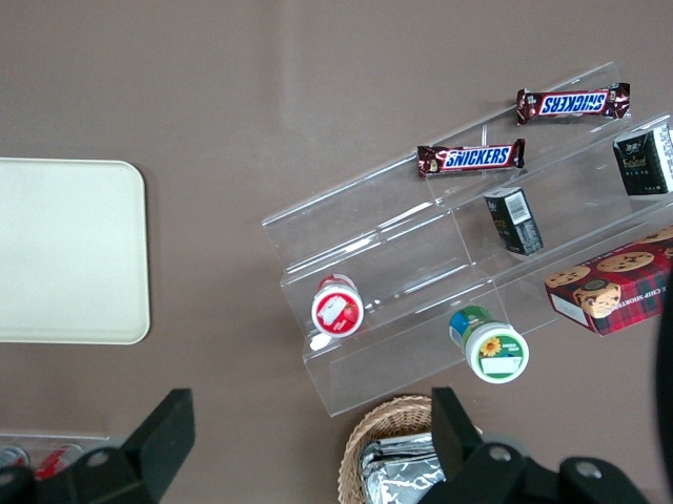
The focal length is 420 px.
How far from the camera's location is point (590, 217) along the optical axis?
55.6 centimetres

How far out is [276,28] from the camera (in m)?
0.533

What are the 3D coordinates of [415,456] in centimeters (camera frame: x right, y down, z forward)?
(9.3, 26.6, 53.6)

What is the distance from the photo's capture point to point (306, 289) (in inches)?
21.73

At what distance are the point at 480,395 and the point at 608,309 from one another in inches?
11.46

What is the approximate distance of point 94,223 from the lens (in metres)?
0.571

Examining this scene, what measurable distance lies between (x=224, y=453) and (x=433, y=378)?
32.5 centimetres

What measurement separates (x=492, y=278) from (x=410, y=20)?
1.112 feet

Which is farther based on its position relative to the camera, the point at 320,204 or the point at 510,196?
the point at 320,204

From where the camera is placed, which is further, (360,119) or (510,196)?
(360,119)

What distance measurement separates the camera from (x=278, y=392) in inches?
23.61

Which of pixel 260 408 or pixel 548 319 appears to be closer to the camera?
pixel 548 319

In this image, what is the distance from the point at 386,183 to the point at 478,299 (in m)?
0.193

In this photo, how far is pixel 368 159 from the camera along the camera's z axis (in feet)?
1.819

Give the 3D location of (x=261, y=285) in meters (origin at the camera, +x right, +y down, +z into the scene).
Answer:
(-0.113, 0.050, 0.579)

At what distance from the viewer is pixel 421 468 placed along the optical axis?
52.5cm

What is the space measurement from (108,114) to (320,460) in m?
0.562

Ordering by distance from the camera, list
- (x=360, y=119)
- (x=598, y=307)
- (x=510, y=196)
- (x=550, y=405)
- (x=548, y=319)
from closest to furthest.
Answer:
(x=598, y=307), (x=510, y=196), (x=548, y=319), (x=360, y=119), (x=550, y=405)

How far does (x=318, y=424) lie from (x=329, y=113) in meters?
0.437

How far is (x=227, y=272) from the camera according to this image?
1.892ft

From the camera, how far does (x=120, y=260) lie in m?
0.577

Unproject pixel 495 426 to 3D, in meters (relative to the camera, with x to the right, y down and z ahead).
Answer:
(0.224, 0.262, 0.616)

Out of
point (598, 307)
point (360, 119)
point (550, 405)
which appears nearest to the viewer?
point (598, 307)
